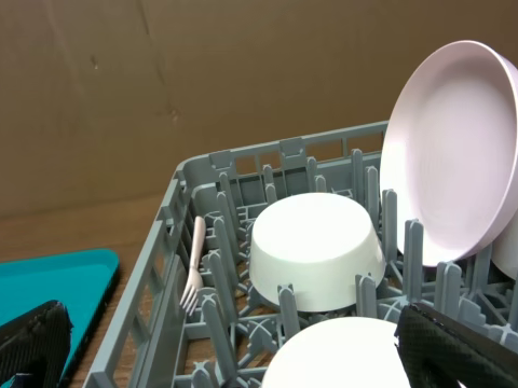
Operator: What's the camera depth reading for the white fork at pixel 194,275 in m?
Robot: 0.358 meters
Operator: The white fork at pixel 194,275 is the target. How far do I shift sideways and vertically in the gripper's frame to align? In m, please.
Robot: Left by 0.041 meters, down by 0.155 meters
